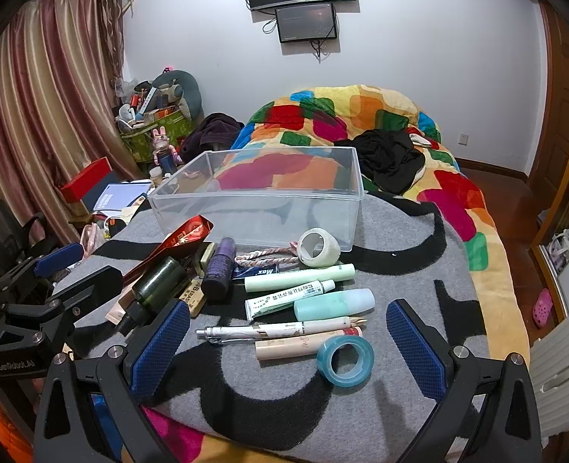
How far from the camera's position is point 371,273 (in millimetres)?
228

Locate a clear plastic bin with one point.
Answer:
(185, 212)

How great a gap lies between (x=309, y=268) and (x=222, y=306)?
9.7 cm

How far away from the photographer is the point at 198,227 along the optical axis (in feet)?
0.799

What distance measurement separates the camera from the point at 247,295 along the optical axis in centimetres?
21.8

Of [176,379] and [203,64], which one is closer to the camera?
[176,379]

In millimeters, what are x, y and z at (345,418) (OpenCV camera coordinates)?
(42, 129, 119)

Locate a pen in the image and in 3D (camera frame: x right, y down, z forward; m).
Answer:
[269,330], at (-0.012, 0.079, 0.174)

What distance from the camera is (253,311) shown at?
0.192m

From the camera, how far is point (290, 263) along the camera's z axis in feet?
0.818

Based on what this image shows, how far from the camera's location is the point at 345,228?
0.238 m

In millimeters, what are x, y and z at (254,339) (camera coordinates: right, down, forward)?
(-25, 89, 179)

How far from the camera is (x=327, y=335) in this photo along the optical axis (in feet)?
0.535

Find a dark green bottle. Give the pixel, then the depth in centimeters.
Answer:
(155, 284), 19.0 centimeters

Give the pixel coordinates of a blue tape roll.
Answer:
(345, 359)

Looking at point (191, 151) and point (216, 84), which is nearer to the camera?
point (191, 151)

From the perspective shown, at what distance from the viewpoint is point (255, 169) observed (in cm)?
38.2

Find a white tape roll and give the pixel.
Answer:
(318, 248)

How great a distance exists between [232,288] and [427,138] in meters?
0.876

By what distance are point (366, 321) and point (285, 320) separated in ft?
0.227

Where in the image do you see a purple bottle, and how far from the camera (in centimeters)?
[219,269], 21.3 centimeters

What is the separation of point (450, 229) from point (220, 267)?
0.935ft

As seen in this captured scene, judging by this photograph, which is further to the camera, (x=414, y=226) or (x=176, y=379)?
(x=414, y=226)
